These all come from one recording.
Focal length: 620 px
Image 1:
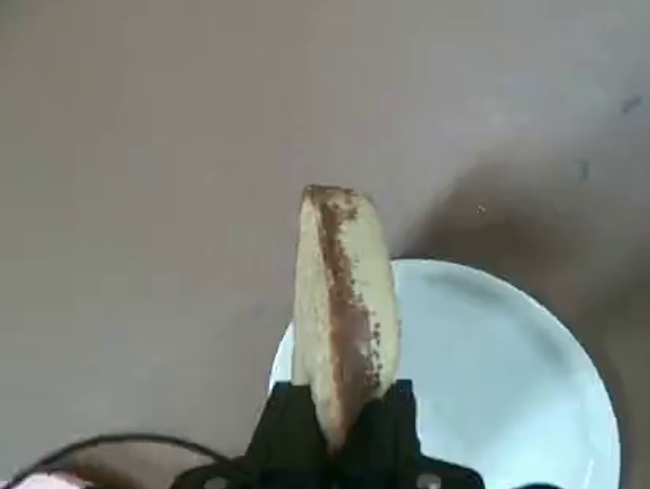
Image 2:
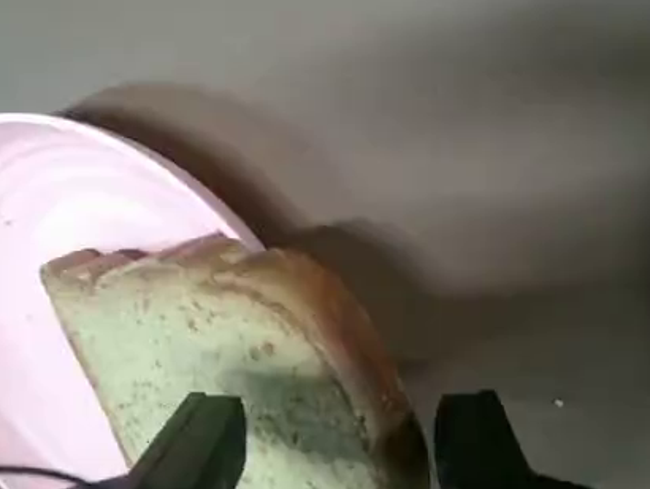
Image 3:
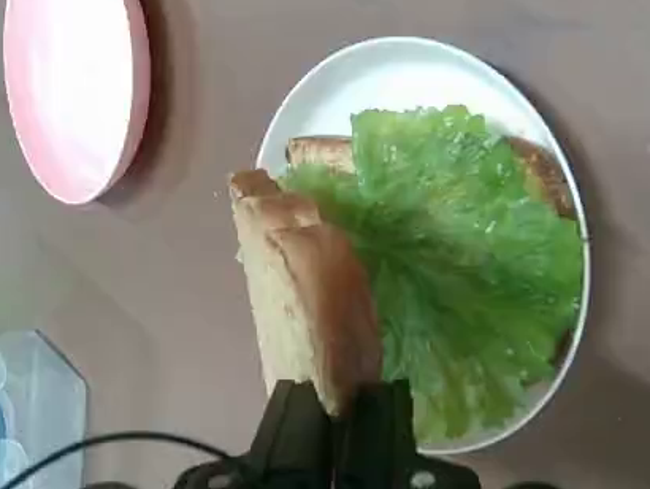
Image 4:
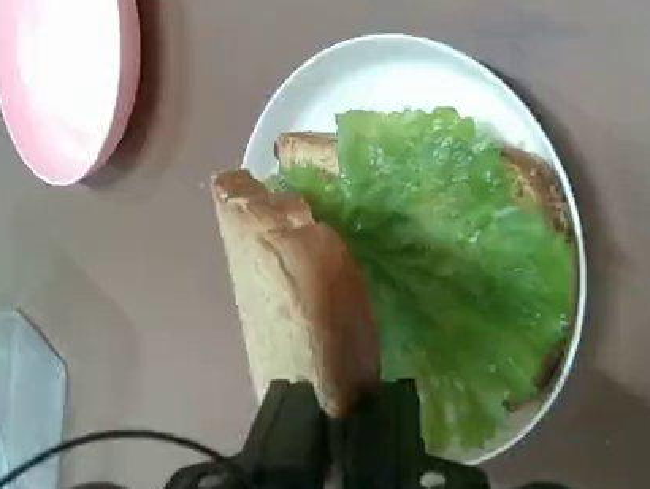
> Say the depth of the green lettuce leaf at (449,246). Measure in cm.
The green lettuce leaf at (449,246) sits about 21.5 centimeters away.
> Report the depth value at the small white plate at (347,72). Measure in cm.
I'd say 26.8 centimeters.
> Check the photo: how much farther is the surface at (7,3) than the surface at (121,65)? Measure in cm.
Close to 11.3 centimeters.
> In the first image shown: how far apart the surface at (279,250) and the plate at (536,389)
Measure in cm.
Straight line: 15.8 centimeters.
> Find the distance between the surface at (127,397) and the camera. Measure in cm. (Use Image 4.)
That's 48.2 centimeters.
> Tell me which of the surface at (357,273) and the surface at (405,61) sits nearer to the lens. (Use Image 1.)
That's the surface at (357,273).
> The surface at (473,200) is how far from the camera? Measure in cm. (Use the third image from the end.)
Maybe 17.4 centimeters.
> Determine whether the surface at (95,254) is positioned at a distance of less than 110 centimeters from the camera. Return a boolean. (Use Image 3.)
true
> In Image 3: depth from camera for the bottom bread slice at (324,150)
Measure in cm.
It's 28.7 centimeters away.
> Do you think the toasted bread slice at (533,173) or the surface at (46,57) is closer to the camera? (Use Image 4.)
The closer one is the toasted bread slice at (533,173).
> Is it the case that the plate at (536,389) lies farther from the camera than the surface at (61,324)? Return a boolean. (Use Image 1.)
false
